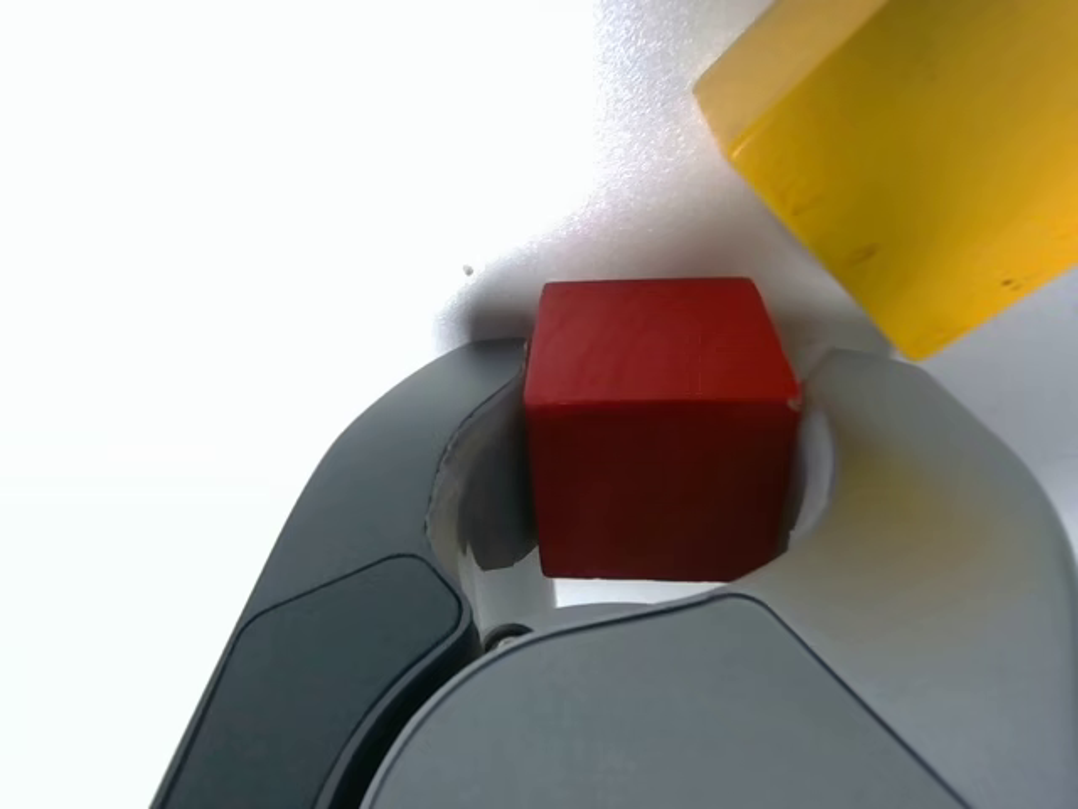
the glossy yellow cube near column 893, row 152 to the matte red cube near column 656, row 422 straight line - 1.8 inches.
the matte red cube near column 656, row 422 measured width - 1.6 inches.
camera-to-matte red cube near column 656, row 422 distance - 3.8 inches.
